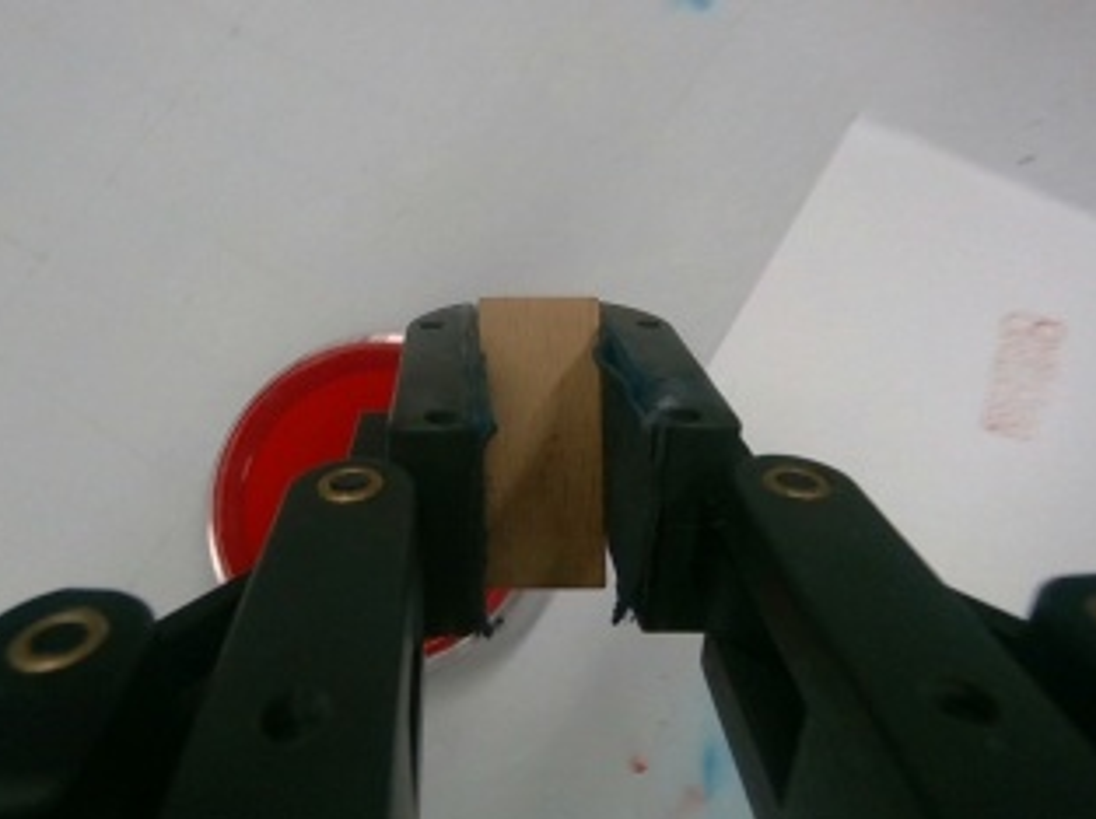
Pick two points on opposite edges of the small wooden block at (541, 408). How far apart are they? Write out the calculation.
True span ≈ 3.8 cm
Opposite edges: (538, 297), (547, 584)
Span in the image = √((547 - 538)² + (584 - 297)²) = 287 px
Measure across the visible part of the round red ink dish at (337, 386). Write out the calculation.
True span ≈ 6.0 cm
Opposite edges: (210, 532), (380, 336)
Span in the image = √((380 - 210)² + (532 - 336)²) = 259 px
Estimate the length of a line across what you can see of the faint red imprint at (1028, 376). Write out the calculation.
True span ≈ 1.4 cm
Opposite edges: (993, 368), (1050, 382)
Span in the image = √((1050 - 993)² + (382 - 368)²) = 59 px
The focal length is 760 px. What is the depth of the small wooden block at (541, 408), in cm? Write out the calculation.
Distance = focal length × true span / span in the image = 760 × 3.8 / 287 = 10.1 cm
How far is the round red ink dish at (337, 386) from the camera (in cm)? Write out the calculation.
Distance = focal length × true span / span in the image = 760 × 6.0 / 259 = 17.6 cm
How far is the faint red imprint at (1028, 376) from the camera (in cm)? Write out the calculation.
Distance = focal length × true span / span in the image = 760 × 1.4 / 59 = 18.0 cm
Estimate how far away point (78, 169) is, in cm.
22.1
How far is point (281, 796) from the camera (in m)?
0.046
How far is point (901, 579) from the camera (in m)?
0.065
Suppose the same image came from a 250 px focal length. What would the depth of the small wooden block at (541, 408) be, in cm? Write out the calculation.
Distance = focal length × true span / span in the image = 250 × 3.8 / 287 = 3.3 cm
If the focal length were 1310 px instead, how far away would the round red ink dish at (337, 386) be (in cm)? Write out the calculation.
Distance = focal length × true span / span in the image = 1310 × 6.0 / 259 = 30.3 cm
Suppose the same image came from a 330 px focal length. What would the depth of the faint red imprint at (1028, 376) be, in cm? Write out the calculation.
Distance = focal length × true span / span in the image = 330 × 1.4 / 59 = 7.8 cm
